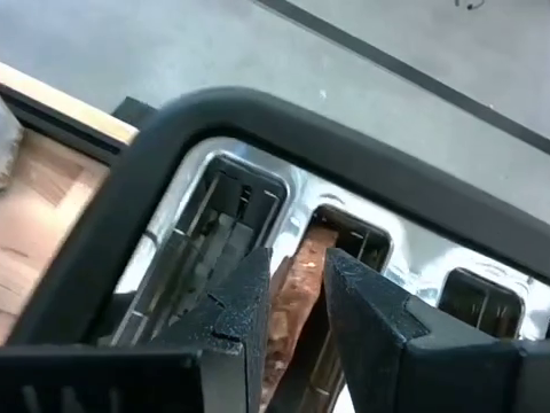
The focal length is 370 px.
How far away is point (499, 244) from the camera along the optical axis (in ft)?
0.492

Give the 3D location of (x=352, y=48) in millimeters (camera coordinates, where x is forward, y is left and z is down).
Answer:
(1526, -315, -643)

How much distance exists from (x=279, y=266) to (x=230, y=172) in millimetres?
40

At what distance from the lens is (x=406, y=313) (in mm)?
68

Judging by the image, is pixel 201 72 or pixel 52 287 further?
pixel 201 72

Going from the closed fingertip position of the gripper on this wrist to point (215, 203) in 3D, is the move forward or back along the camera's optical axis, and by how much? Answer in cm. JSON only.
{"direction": "forward", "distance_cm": 3.4}

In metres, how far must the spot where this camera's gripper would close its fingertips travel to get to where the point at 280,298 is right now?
0.027

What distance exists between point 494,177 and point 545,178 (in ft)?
0.790

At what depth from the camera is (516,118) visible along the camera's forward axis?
1.581m

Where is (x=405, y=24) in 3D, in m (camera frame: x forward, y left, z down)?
(1.623, -0.564, -0.789)

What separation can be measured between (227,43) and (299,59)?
0.284m

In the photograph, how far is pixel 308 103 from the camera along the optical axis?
4.592 feet

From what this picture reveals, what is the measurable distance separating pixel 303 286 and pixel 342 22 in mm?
1656

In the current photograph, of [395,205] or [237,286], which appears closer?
[237,286]

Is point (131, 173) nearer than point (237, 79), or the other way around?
point (131, 173)

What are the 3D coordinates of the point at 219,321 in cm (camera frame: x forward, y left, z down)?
(6.5, 1.0, 2.0)

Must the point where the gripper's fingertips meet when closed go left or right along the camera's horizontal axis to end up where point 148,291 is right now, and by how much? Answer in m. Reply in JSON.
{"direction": "left", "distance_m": 0.054}

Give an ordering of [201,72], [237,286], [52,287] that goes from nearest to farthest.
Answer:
1. [237,286]
2. [52,287]
3. [201,72]

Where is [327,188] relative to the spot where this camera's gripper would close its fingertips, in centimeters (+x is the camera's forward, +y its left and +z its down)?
(3.9, -1.2, -2.5)

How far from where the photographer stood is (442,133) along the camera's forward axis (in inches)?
58.34

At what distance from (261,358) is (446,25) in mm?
1953

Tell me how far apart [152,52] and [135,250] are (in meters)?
1.397

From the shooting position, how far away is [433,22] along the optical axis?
5.449 ft

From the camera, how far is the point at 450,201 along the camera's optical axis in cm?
15.0

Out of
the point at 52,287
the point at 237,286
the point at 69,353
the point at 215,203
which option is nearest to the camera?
the point at 69,353

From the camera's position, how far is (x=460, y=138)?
4.896 feet

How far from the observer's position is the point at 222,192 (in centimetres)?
14.4
